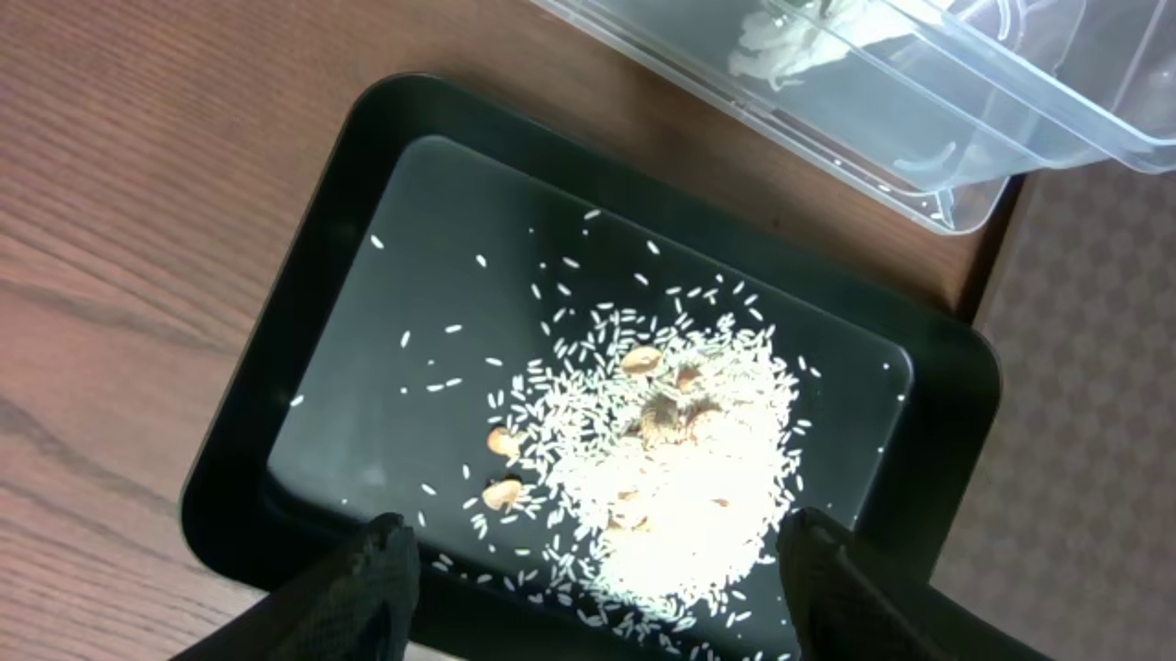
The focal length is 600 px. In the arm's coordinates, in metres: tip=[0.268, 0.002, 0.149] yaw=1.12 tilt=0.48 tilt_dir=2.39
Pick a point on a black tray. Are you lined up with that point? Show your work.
Black tray: at (491, 191)
Going straight down, the gripper lands at: (532, 411)
Error right in the image ≈ -0.018 m
Error up in the image ≈ 0.090 m
Image right, in the arm's axes = (cos(yaw), sin(yaw)) = (cos(1.12), sin(1.12)) = (0.436, 0.900)
Image up, in the arm's axes = (-sin(yaw), cos(yaw)) = (-0.900, 0.436)
Move = error right × image right + error up × image up = -0.018 × (0.436, 0.900) + 0.090 × (-0.900, 0.436) = (-0.089, 0.023) m
Target = tip + move = (0.268, 0.002) + (-0.089, 0.023) = (0.179, 0.025) m
Length of the move = √((-0.089)² + 0.023²) = 0.092 m
Lined up (within 0.02 m)? 0.092 ≥ 0.02, so no
